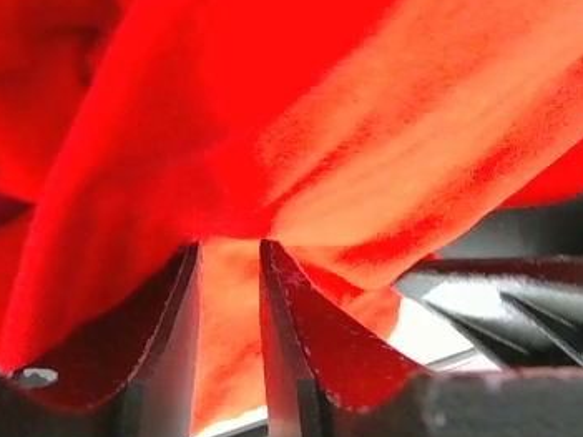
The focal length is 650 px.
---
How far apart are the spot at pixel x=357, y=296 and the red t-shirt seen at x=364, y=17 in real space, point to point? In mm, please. About 120 mm
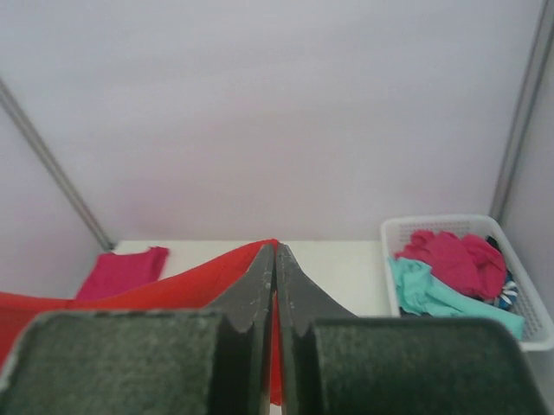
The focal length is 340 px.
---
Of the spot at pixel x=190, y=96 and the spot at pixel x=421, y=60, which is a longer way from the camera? The spot at pixel x=190, y=96
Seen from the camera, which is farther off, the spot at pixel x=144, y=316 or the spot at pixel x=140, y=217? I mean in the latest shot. The spot at pixel x=140, y=217
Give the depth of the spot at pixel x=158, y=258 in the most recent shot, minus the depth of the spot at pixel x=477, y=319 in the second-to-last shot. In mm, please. 804 mm
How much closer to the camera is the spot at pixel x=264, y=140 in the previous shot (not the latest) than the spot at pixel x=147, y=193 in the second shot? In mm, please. 894 mm
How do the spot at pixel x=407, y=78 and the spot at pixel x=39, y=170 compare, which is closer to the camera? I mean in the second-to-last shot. The spot at pixel x=39, y=170
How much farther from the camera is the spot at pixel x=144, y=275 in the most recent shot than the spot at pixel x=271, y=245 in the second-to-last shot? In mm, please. 846 mm
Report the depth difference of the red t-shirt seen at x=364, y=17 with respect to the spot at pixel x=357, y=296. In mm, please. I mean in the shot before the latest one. About -103 mm
